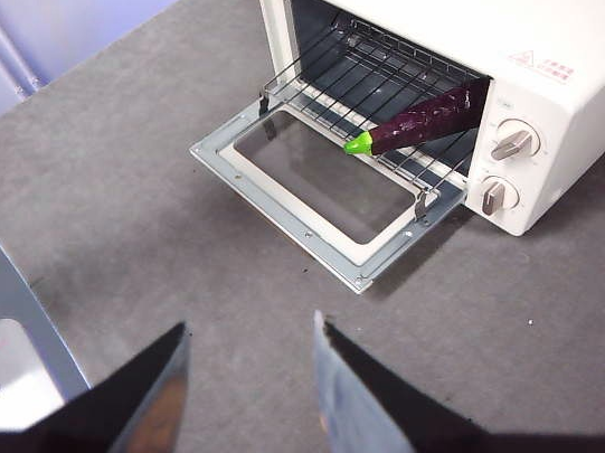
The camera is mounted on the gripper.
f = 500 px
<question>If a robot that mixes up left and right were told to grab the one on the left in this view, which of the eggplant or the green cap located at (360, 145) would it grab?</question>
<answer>the eggplant</answer>
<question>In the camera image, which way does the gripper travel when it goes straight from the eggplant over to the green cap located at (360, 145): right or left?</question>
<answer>left</answer>
